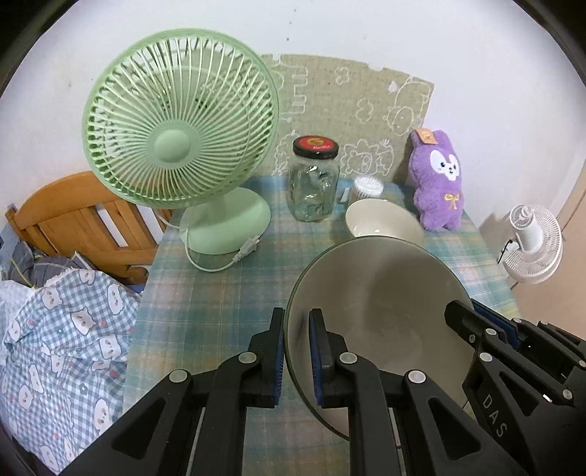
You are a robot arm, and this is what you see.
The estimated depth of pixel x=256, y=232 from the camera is 37.5 cm.
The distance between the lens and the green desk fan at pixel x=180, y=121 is 14.8 cm.
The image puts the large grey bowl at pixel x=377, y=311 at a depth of 15.3 cm.
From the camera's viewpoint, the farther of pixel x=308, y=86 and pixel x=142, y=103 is pixel x=308, y=86.
